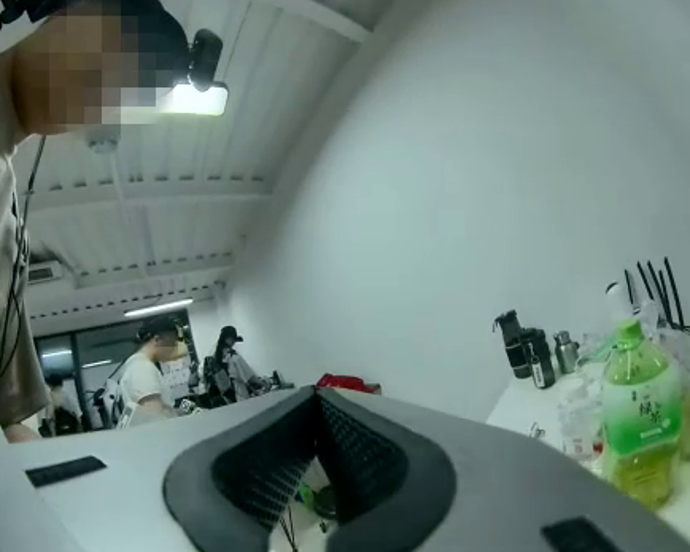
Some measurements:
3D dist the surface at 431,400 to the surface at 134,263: 3.75m.
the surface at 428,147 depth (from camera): 1.07m.
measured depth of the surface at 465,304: 1.09m.
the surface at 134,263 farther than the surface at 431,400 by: 1.30m.
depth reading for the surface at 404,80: 1.06m.
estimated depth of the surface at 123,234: 2.02m.
